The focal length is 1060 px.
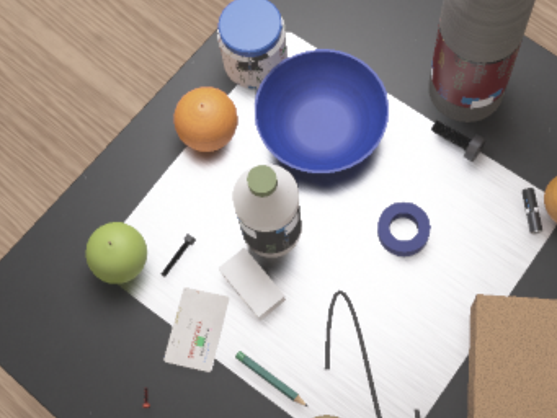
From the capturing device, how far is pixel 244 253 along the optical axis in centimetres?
117.6

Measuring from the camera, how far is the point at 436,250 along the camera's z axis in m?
1.186

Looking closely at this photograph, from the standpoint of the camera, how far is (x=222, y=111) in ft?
3.892

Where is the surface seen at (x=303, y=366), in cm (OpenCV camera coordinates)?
(2.6, 17.0, 115.3)

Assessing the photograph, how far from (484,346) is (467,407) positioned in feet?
0.262

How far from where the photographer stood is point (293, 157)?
1.212 m

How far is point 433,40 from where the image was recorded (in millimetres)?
1271

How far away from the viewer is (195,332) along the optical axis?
1.171 m

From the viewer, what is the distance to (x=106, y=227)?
3.794 feet

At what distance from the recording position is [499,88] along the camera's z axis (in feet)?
3.835

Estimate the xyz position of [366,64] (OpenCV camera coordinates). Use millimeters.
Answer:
(101, -166, 1213)

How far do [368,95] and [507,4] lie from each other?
0.261 metres

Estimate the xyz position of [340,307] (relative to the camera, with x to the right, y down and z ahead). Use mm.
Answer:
(68, 108, 1171)

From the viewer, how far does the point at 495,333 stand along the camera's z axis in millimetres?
1090
